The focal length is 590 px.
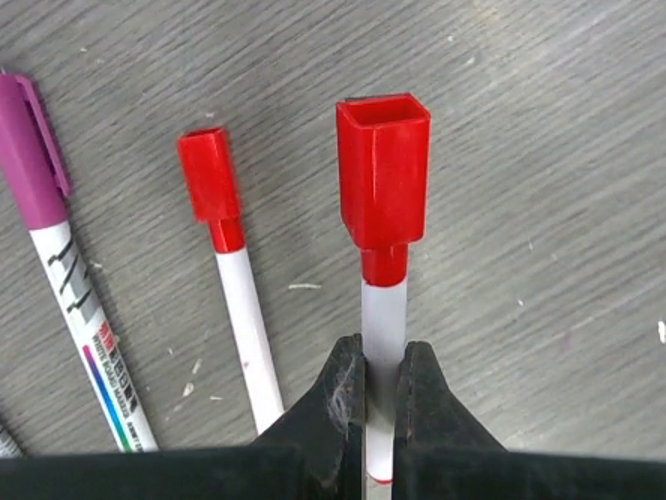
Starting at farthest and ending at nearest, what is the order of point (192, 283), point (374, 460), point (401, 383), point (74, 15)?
point (192, 283)
point (74, 15)
point (374, 460)
point (401, 383)

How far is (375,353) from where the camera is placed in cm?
12.4

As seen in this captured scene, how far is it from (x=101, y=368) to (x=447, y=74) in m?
0.133

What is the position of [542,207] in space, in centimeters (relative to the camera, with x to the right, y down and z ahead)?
(6.5, -1.3, 17.8)

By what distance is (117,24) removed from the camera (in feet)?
0.526

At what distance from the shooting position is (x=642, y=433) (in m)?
0.205

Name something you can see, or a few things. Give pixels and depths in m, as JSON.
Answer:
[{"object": "magenta-capped pen", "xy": [54, 256], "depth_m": 0.169}, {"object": "red cap", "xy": [384, 188], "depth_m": 0.095}]

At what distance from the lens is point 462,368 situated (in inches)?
7.63

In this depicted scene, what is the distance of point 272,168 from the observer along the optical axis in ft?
0.565

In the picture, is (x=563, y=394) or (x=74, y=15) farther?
(x=563, y=394)

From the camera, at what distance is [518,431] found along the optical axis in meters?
0.202

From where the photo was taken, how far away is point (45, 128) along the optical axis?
0.537ft

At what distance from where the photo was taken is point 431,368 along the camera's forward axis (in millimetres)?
118

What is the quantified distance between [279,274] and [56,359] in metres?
0.075

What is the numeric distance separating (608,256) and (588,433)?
0.068 meters

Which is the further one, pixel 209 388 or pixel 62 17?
pixel 209 388

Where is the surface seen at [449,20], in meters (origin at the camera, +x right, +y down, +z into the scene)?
(0.032, -0.063, 0.162)

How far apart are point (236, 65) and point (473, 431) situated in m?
0.119
